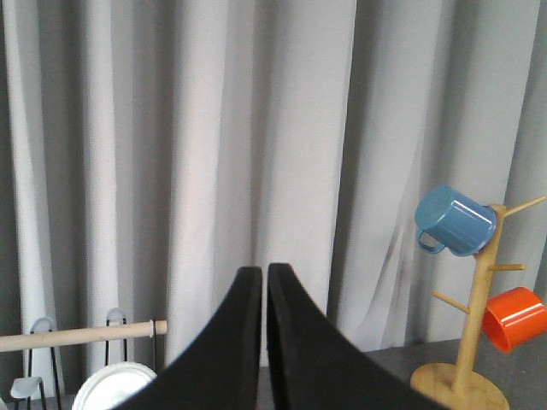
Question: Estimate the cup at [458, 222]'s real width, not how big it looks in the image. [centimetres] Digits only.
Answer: 9.8

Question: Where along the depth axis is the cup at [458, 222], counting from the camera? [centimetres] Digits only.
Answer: 51.2

